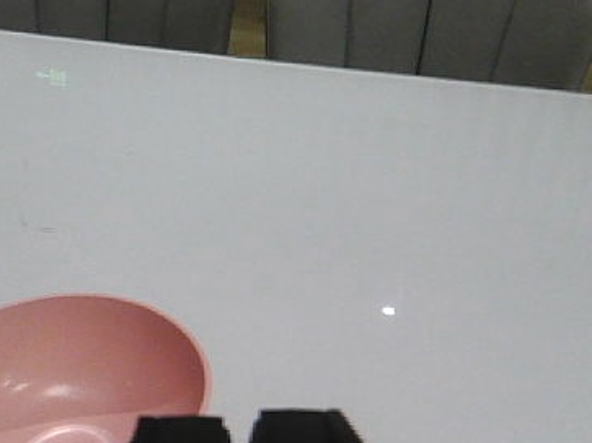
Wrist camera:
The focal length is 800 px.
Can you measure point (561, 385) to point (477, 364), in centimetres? Around 4.6 cm.
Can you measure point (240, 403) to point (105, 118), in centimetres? Around 38.5 cm.
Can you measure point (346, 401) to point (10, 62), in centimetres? Around 56.9 cm.
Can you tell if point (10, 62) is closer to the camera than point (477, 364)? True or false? false
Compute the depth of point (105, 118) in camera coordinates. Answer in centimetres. It's 72.6 cm away.
